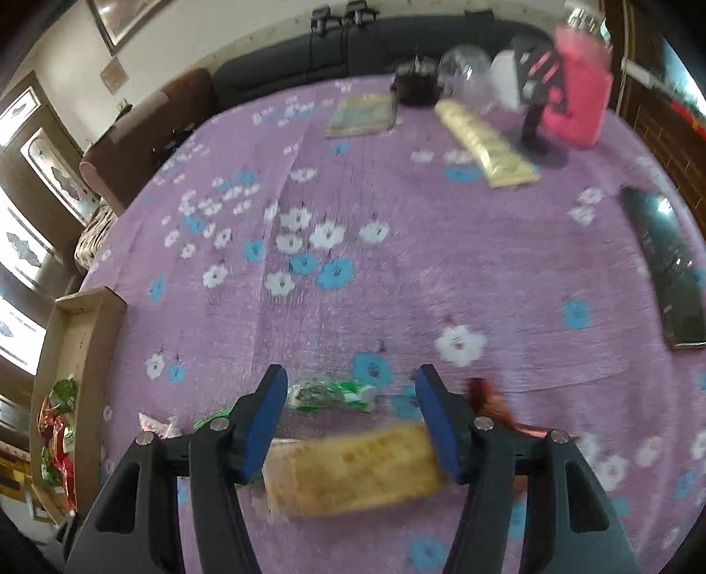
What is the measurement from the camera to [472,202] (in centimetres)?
18.1

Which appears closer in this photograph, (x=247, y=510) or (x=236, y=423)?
(x=236, y=423)

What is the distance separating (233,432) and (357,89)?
0.470 meters

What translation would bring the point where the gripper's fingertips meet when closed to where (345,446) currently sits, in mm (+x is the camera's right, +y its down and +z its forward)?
(-4, 28, -23)

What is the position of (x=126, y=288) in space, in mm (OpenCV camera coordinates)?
(-268, -13, 239)

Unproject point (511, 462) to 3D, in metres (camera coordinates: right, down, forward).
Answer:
(0.043, 0.044, 0.054)

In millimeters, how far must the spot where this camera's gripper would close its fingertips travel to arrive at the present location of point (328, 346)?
31

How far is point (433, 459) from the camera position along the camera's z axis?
0.097m

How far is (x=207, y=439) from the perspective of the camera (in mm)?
64

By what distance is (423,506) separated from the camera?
10.0cm

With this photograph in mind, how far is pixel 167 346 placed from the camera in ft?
0.599

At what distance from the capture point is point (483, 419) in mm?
74

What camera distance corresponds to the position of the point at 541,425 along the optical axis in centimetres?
10.3

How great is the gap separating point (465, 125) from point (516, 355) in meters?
0.217

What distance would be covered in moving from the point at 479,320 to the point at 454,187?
11.4cm

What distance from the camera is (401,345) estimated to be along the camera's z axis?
0.477ft

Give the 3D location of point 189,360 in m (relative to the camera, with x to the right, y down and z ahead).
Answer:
(-0.120, 0.046, 0.171)

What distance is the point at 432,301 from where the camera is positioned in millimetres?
153

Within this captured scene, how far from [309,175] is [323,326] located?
0.158 metres

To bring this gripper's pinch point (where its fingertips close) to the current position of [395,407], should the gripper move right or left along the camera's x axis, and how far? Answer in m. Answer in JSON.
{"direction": "right", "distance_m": 0.021}

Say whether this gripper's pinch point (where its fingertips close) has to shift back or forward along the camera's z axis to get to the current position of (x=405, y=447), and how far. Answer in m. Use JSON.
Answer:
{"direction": "back", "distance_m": 0.027}

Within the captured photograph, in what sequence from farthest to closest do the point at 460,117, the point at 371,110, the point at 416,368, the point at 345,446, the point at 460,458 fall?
the point at 371,110 → the point at 460,117 → the point at 416,368 → the point at 345,446 → the point at 460,458

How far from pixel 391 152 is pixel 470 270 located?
150mm

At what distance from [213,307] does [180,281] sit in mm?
61

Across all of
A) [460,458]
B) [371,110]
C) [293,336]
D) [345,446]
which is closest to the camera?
[460,458]

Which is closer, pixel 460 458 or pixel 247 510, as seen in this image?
pixel 460 458

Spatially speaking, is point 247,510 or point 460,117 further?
point 460,117
